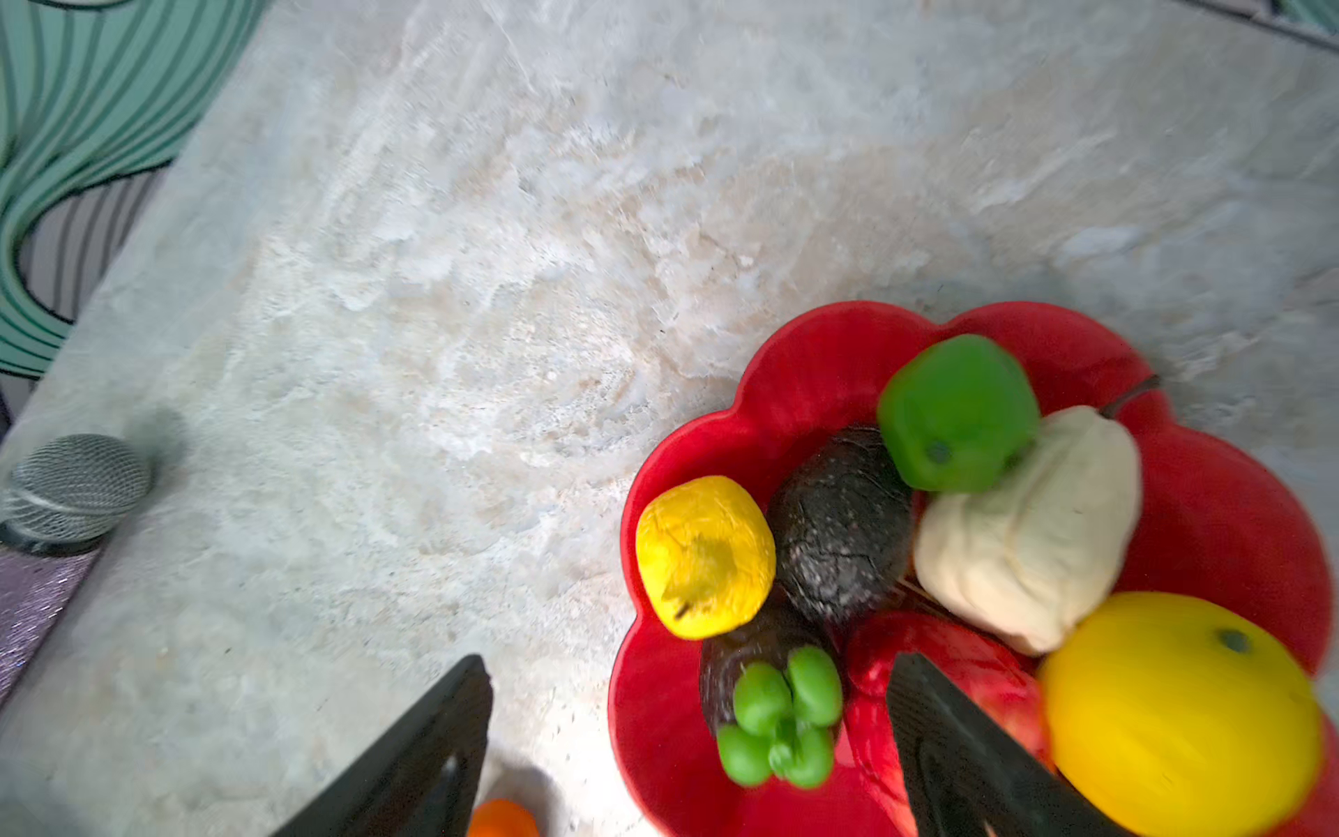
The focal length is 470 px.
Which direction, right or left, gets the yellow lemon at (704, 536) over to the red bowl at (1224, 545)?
right

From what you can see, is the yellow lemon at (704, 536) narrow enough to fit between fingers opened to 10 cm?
Yes

